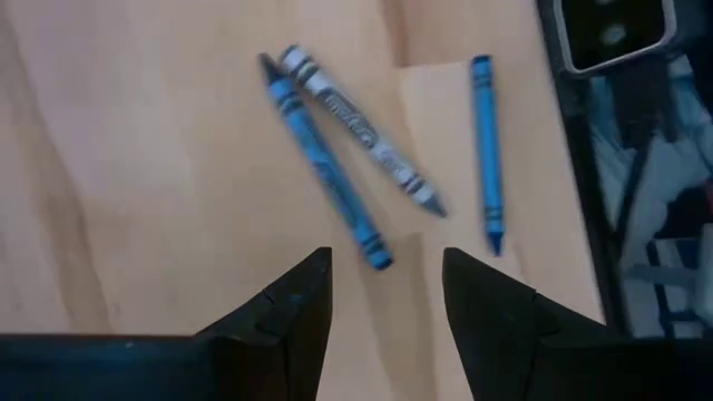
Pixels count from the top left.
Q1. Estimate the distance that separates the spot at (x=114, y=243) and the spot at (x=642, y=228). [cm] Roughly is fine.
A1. 25

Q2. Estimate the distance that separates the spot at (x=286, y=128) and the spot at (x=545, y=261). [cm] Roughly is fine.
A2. 14

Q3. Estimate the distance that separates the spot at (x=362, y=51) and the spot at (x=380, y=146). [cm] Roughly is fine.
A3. 4

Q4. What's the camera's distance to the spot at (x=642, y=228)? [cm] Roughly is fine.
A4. 19

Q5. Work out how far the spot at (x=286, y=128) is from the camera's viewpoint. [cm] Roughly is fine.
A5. 13

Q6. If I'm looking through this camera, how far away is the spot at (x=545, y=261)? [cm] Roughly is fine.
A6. 18

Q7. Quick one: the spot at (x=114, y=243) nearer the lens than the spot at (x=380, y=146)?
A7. yes

